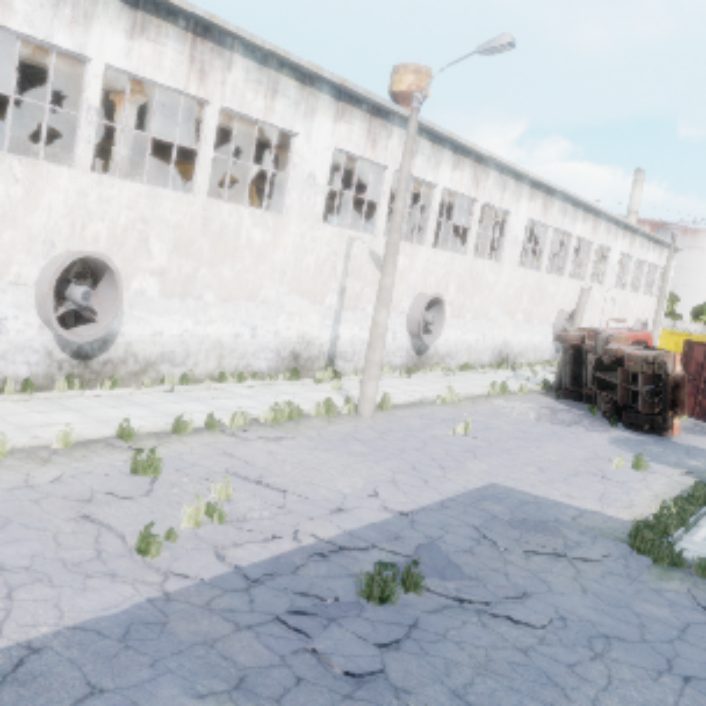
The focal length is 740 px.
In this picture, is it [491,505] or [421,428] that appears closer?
[491,505]

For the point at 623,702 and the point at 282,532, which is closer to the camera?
the point at 623,702

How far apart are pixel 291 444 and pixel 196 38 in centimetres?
1103

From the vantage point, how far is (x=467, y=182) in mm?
33903

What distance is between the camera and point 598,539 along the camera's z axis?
13.9 metres

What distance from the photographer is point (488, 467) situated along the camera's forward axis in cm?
1782

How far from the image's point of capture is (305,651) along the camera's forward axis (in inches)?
312

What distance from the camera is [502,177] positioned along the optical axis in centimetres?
3687

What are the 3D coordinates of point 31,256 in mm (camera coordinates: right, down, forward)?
(-7417, -2232, 16081)

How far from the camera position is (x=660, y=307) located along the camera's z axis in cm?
4843

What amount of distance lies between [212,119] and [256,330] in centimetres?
679

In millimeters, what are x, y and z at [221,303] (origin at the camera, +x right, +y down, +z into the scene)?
(-3999, -1526, 21875)

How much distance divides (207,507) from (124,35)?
1212cm

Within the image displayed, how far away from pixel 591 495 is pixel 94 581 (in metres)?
11.7

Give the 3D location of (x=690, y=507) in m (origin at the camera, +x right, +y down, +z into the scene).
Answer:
(6.66, 3.07, 16.56)

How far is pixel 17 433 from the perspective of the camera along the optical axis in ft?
44.0

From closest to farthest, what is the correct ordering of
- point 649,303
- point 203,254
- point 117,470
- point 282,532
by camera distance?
point 282,532, point 117,470, point 203,254, point 649,303

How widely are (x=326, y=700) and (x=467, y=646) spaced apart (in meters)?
2.28

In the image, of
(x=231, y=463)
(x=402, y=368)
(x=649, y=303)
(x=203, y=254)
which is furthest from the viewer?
(x=649, y=303)

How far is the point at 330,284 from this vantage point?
87.0ft

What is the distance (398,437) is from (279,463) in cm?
540

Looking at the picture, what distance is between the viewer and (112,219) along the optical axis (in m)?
17.8

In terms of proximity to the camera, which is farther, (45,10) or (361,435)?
(361,435)
